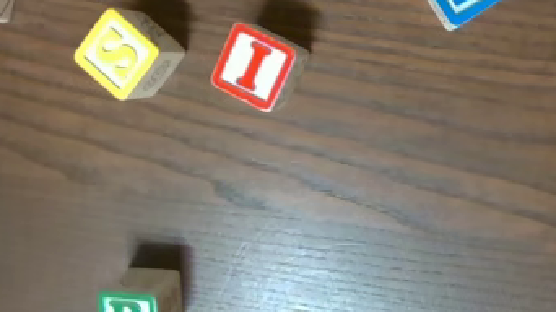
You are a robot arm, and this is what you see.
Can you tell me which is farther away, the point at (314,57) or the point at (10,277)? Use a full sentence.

Between the point at (314,57) and the point at (10,277), the one lying at greater depth is the point at (10,277).

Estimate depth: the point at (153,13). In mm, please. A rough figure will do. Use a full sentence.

The camera is separated from the point at (153,13) by 268 millimetres.

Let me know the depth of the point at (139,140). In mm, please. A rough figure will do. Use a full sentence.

The depth of the point at (139,140) is 282 millimetres.

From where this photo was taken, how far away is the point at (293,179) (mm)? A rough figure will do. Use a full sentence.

From the viewpoint of this photo, the point at (293,179) is 266 millimetres away.

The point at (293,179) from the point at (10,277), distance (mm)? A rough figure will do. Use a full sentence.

A straight line from the point at (293,179) to the point at (10,277) would be 173 millimetres long.

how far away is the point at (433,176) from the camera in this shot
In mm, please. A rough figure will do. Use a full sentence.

The scene depth at the point at (433,176) is 249 millimetres.

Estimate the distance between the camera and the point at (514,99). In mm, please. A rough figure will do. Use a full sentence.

The point at (514,99) sits 234 millimetres from the camera.

